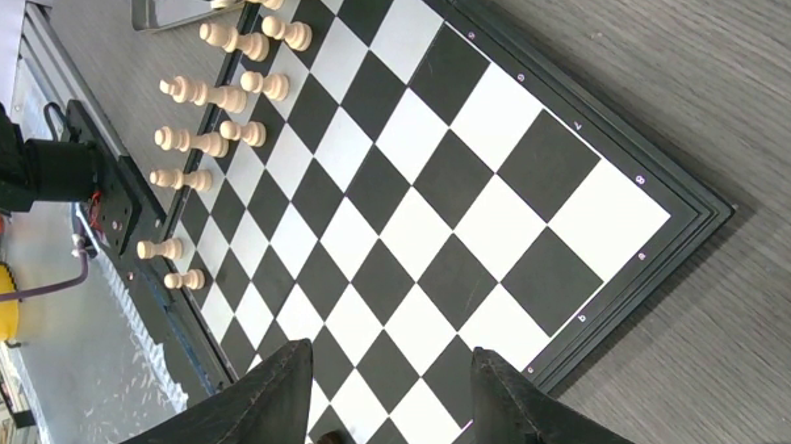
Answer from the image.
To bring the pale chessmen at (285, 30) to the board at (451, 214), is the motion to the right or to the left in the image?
right
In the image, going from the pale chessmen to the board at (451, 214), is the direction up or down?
down
